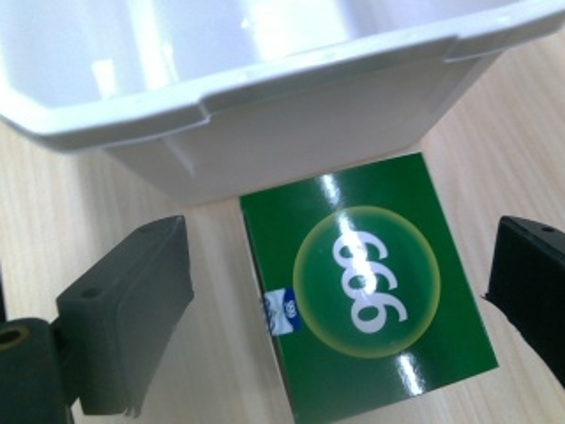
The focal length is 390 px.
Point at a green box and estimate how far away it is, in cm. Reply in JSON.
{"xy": [378, 331], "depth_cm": 13.6}
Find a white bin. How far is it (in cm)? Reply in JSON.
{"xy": [237, 94], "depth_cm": 10.2}
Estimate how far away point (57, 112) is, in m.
0.095
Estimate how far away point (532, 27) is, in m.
0.112
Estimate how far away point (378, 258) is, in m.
0.142
